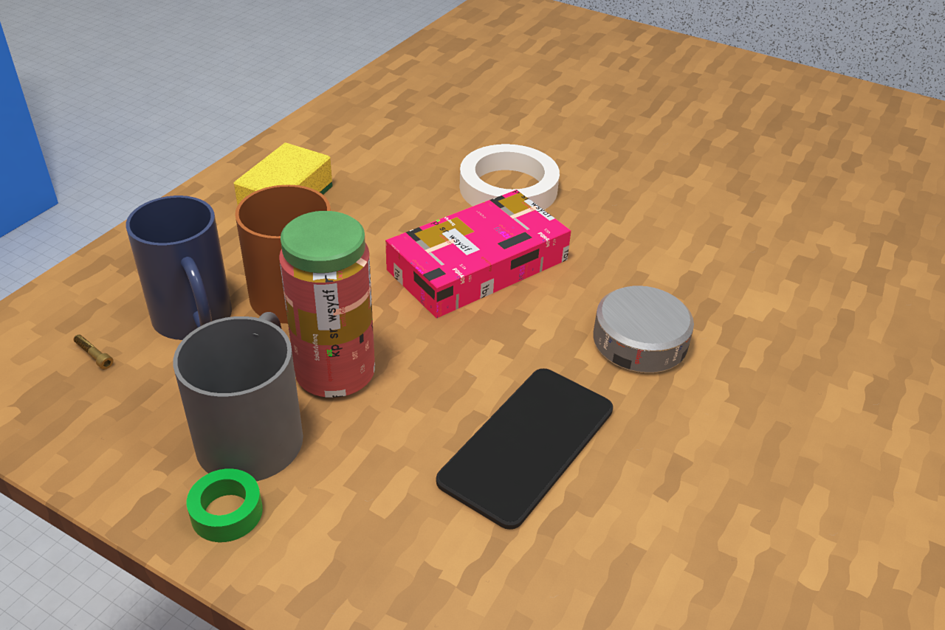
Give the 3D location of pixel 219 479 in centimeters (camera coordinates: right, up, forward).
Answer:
(-18.5, -12.0, 65.8)

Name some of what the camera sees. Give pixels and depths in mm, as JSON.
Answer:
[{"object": "jar", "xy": [328, 302], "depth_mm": 675}, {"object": "mug", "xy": [179, 264], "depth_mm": 742}]

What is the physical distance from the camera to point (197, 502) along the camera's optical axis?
2.110 ft

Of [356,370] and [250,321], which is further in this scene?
[356,370]

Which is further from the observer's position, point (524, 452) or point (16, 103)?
point (16, 103)

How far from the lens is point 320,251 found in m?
0.656

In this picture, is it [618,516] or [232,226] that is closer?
[618,516]

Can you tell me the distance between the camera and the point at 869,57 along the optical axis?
2.683 meters

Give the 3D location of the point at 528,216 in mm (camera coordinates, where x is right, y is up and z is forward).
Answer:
(56, 97, 891)

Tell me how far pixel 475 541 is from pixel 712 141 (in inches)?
25.36

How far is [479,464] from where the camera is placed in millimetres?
692

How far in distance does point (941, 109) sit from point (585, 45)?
0.476 metres

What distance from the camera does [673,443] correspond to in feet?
2.380

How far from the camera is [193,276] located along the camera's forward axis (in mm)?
726

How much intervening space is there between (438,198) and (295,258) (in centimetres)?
34.5

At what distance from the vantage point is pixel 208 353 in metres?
0.686

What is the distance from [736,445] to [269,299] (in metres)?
0.417

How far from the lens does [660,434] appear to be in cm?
73.2
